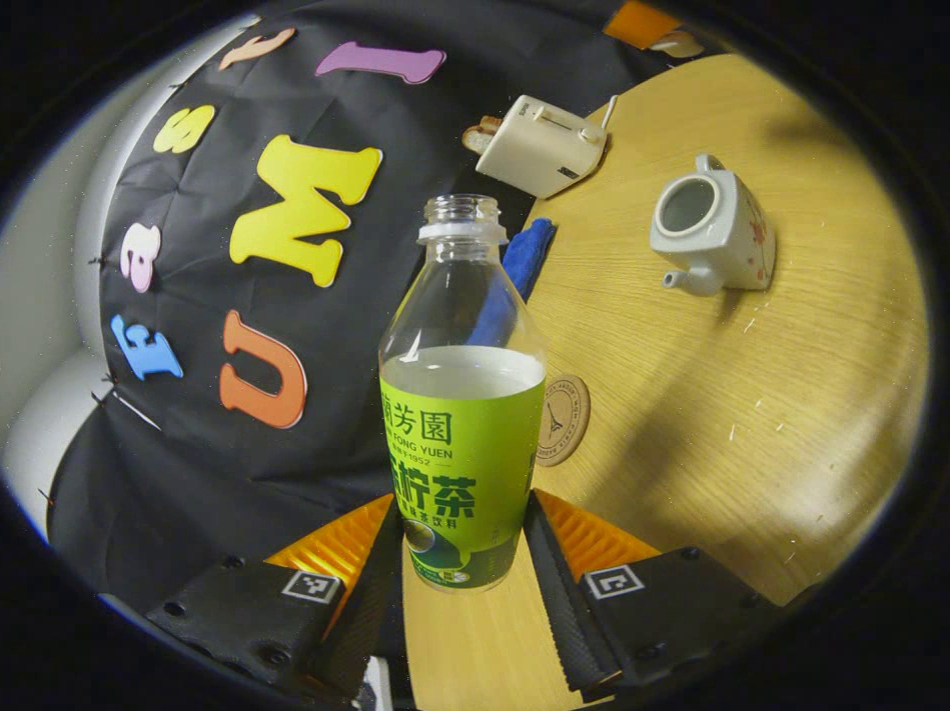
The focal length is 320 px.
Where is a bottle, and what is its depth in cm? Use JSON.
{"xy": [461, 346], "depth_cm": 9.3}
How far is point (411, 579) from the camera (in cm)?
45.6
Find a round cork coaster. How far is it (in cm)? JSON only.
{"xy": [564, 421], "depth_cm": 26.8}
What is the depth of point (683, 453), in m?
0.145
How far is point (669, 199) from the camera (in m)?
0.135
